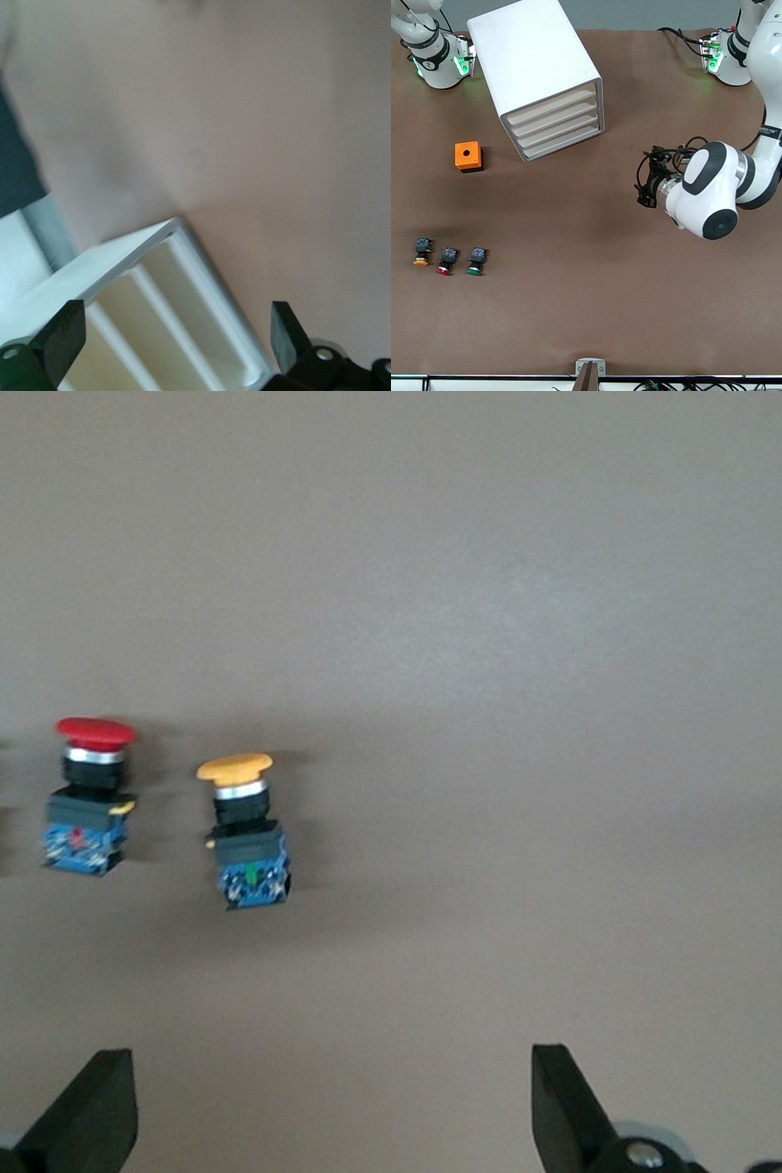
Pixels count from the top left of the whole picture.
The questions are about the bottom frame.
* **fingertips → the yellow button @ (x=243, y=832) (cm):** 20.3
